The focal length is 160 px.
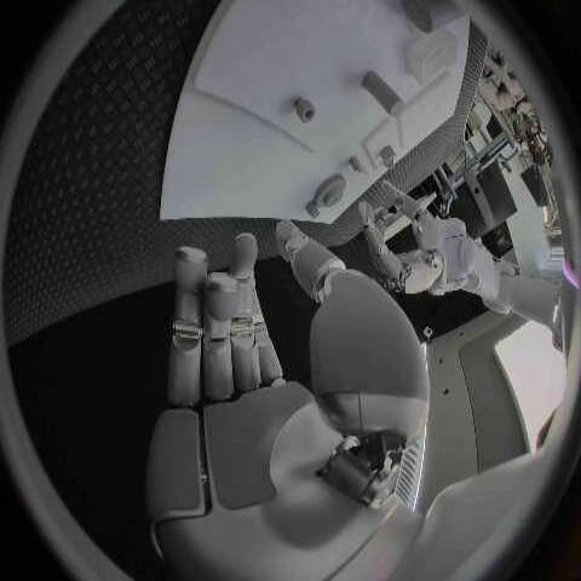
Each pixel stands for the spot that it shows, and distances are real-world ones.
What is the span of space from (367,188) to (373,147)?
0.487ft

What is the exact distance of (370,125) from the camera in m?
0.153

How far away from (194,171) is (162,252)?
109 mm

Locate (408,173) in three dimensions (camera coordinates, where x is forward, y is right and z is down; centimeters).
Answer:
(36.6, 37.4, -28.4)

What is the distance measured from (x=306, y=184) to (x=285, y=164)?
0.063 metres

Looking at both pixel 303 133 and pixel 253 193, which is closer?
pixel 303 133

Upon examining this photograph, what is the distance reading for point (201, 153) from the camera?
106mm

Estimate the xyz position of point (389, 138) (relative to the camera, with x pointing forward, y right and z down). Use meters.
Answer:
(0.190, 0.168, -0.197)

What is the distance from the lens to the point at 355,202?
388 millimetres

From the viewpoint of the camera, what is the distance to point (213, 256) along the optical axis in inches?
10.28

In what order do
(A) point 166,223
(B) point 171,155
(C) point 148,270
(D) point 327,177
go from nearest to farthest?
(B) point 171,155
(A) point 166,223
(C) point 148,270
(D) point 327,177

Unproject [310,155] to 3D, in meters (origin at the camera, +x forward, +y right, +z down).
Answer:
(0.171, 0.030, -0.130)

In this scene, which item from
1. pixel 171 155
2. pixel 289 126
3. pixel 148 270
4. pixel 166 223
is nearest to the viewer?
pixel 171 155

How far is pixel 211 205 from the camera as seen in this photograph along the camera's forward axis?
0.536 feet

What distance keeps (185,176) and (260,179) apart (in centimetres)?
8.4

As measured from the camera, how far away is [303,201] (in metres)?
0.261

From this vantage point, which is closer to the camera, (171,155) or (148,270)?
(171,155)

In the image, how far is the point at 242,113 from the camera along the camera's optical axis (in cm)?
9.4

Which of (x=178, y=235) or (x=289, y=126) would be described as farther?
(x=178, y=235)

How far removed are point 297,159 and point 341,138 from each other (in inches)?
2.47

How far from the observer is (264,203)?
0.216m

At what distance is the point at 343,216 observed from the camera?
0.437 m
